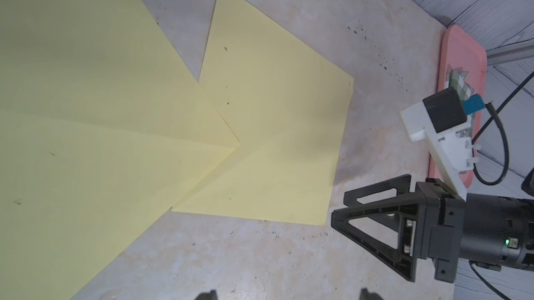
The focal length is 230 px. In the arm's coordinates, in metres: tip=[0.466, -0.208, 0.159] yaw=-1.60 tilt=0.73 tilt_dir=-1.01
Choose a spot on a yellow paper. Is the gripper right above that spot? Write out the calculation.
Yellow paper: pixel (277, 91)
Where the gripper would land: (186, 215)
Error right in the image ~ 0.097 m
Error up in the image ~ 0.111 m
Image right, in the arm's axes = (cos(yaw), sin(yaw)) = (cos(-1.60), sin(-1.60)) = (-0.029, -1.000)
Image up, in the arm's axes = (-sin(yaw), cos(yaw)) = (1.000, -0.029)
Move = error right * image right + error up * image up = 0.097 * (-0.029, -1.000) + 0.111 * (1.000, -0.029) = (0.108, -0.100) m
Target = tip + move = (0.466, -0.208) + (0.108, -0.100) = (0.574, -0.308) m
Length of the move = sqrt(0.108**2 + (-0.100)**2) = 0.147 m
Lined up (within 0.02 m)? 0.147 >= 0.02, so no
